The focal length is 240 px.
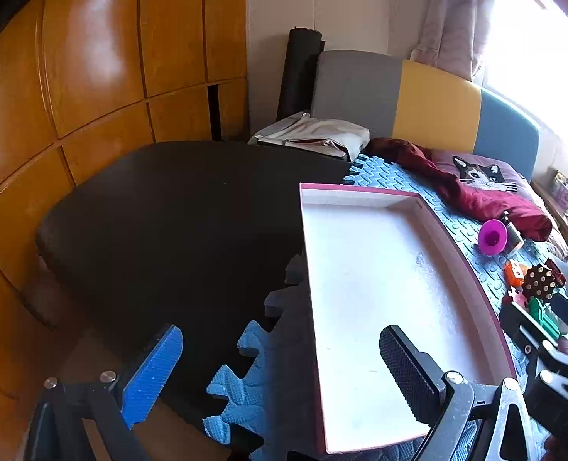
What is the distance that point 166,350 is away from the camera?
0.272 ft

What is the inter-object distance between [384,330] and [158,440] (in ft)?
0.589

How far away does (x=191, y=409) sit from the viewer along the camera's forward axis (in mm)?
131

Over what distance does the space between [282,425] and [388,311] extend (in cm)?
13.8

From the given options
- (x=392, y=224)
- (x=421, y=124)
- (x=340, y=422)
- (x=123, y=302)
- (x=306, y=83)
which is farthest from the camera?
(x=306, y=83)

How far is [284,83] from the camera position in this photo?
104.9cm

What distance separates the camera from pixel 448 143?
0.782 metres

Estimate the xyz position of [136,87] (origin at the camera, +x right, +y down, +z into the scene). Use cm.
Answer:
(-53.8, -55.6, 63.8)

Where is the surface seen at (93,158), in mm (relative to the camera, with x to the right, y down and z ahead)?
(-632, -265, 582)

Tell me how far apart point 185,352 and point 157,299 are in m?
0.074

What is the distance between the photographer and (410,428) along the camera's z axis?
0.111 meters

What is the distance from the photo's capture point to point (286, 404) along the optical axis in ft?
0.448

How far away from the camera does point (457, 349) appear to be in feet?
0.523

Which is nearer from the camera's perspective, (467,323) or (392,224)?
(467,323)

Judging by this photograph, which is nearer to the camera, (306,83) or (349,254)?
(349,254)

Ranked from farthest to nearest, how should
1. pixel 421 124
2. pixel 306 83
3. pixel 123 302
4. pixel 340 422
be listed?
pixel 306 83 → pixel 421 124 → pixel 123 302 → pixel 340 422

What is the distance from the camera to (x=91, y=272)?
9.59 inches

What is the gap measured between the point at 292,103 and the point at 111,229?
103.0 cm

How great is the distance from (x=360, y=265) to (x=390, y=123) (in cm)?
88.9

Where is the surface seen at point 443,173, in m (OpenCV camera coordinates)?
(0.328, -0.128, 0.401)

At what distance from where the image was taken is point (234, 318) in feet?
0.664

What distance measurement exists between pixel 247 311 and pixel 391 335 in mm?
146

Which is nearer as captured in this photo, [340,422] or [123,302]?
[340,422]
